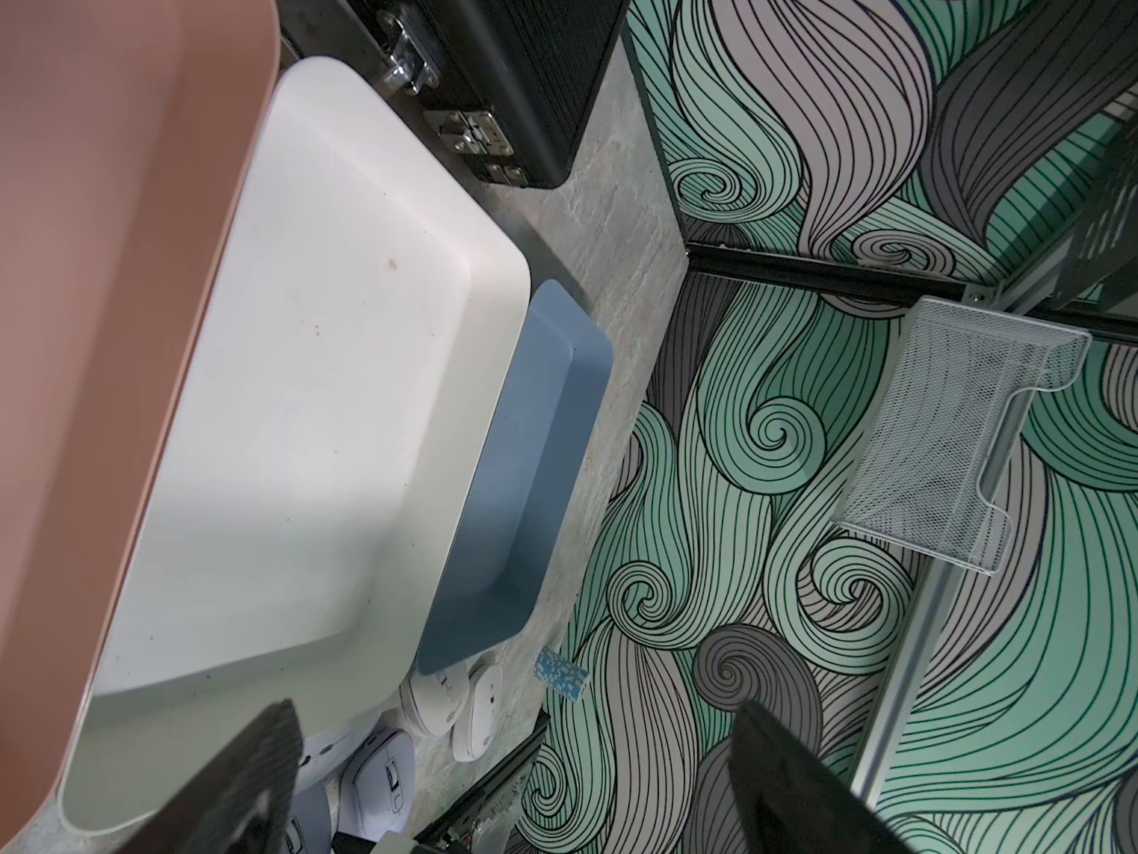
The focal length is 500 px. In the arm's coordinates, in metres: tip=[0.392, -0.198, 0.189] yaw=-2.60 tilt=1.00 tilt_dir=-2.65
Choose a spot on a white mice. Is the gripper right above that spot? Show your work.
White mice: at (438, 695)
Where the gripper would land: (157, 487)
Error right in the image ≈ 0.135 m
Error up in the image ≈ -0.284 m
Image right, in the arm's axes = (cos(yaw), sin(yaw)) = (cos(-2.60), sin(-2.60)) = (-0.857, -0.516)
Image up, in the arm's axes = (-sin(yaw), cos(yaw)) = (0.516, -0.857)
Move = error right × image right + error up × image up = 0.135 × (-0.857, -0.516) + (-0.284) × (0.516, -0.857) = (-0.262, 0.174) m
New position = tip + move = (0.392, -0.198) + (-0.262, 0.174) = (0.130, -0.024) m
Distance to move = √((-0.262)² + 0.174²) = 0.315 m
Lined up (within 0.02 m)? 0.315 ≥ 0.02, so no
